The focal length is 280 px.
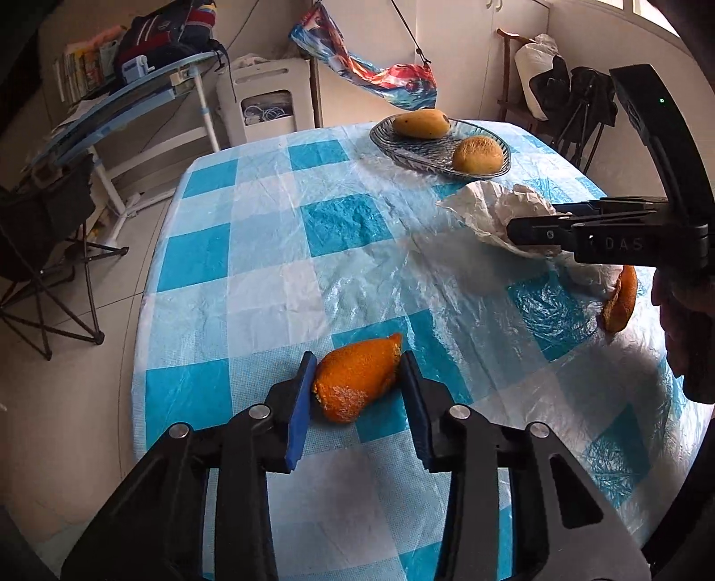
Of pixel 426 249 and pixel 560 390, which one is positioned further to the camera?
pixel 426 249

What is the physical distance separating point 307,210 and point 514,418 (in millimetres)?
186

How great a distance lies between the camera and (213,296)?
0.150 meters

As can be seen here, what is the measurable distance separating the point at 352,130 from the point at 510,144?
8.06 inches

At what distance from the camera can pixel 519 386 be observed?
4.49 inches

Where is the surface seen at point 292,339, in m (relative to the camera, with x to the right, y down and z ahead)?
(-0.032, 0.025, 0.134)

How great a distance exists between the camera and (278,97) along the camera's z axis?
2.733 ft

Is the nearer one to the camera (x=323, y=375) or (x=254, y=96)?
(x=323, y=375)

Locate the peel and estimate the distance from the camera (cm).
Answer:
(355, 382), 10.7 cm

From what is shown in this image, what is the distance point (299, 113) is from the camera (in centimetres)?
89.9

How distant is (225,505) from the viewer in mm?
41

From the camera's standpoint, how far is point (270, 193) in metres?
0.210

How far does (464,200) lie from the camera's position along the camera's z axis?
6.38 inches

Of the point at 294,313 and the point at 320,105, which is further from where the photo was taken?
the point at 320,105

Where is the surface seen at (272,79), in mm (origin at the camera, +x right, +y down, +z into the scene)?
(-303, -769, 752)

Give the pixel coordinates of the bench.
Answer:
(268, 286)

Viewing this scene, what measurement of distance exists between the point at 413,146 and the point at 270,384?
0.253 metres

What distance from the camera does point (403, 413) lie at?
112mm

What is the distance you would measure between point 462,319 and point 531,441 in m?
0.086
